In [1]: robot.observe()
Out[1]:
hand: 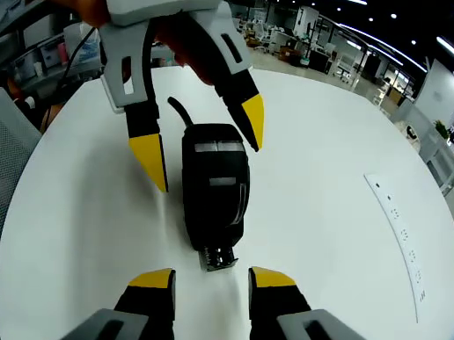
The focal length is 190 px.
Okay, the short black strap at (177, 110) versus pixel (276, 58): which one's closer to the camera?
the short black strap at (177, 110)

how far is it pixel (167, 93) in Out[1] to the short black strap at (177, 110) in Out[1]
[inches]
approx. 3.2 in

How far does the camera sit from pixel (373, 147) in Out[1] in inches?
approx. 13.3 in

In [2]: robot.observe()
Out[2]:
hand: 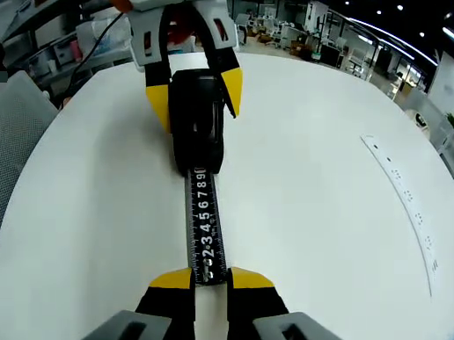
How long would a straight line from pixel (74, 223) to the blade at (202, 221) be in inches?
approx. 5.0 in

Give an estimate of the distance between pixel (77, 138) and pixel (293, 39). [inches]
approx. 209.7 in

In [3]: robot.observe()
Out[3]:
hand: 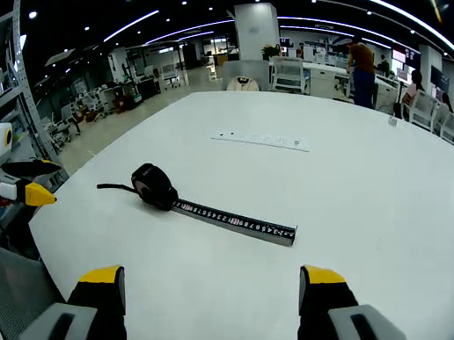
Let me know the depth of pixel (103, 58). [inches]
approx. 167.2 in

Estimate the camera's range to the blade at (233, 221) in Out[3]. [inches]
approx. 11.7 in

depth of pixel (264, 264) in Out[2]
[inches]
approx. 4.9 in

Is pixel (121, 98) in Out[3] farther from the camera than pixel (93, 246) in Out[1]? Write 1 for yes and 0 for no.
1

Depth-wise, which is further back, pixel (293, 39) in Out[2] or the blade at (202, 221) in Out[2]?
pixel (293, 39) in Out[2]

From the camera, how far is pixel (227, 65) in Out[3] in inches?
approx. 61.5 in

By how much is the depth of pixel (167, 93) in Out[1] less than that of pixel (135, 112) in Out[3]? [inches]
136.3 in

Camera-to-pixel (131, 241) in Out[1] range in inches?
approx. 5.6 in

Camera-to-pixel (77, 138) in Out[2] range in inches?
approx. 8.0 in

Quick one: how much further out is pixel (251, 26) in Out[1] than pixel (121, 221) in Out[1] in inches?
approx. 151.5 in

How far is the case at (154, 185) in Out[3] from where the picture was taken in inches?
approx. 12.4 in

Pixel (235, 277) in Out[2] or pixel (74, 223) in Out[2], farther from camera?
pixel (74, 223) in Out[2]

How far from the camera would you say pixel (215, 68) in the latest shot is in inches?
approx. 207.7 in

